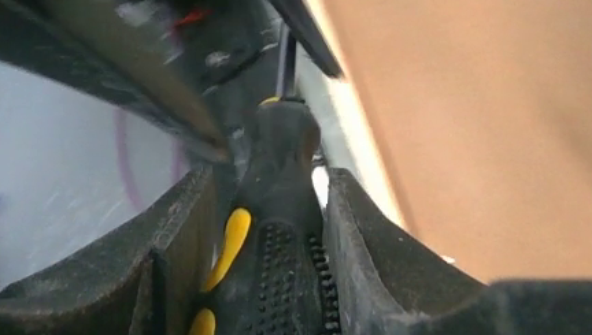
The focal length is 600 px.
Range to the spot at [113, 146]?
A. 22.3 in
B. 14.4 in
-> A
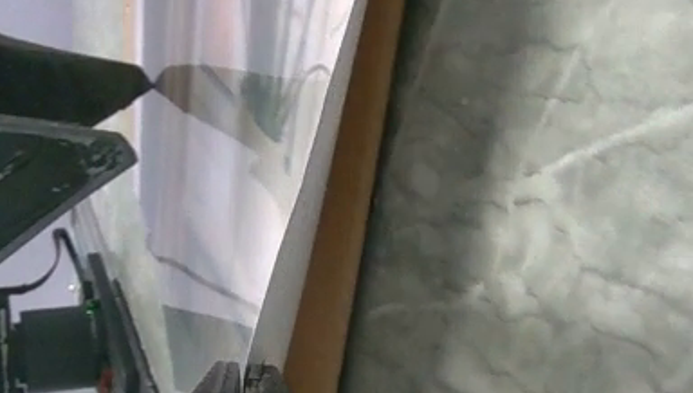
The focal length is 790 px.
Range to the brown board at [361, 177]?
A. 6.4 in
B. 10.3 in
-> A
